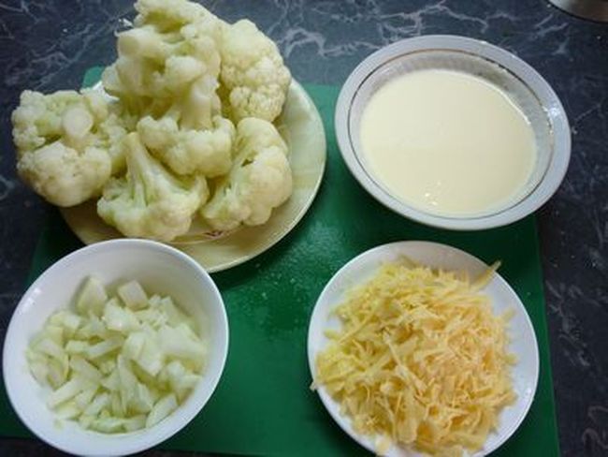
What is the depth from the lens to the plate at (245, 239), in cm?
51.5
